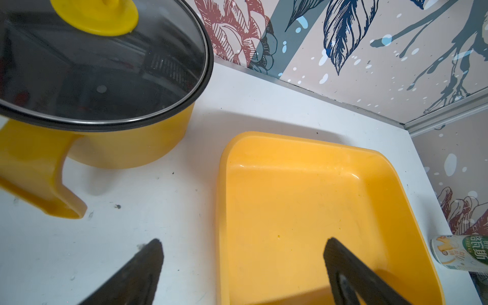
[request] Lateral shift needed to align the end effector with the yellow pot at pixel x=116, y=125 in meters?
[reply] left 0.083
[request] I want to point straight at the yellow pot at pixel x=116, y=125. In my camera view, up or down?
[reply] up
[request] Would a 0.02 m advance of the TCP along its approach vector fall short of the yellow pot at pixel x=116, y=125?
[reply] Yes.
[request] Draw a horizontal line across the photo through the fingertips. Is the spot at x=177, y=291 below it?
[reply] Yes.
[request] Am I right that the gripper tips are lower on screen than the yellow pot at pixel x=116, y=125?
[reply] Yes.
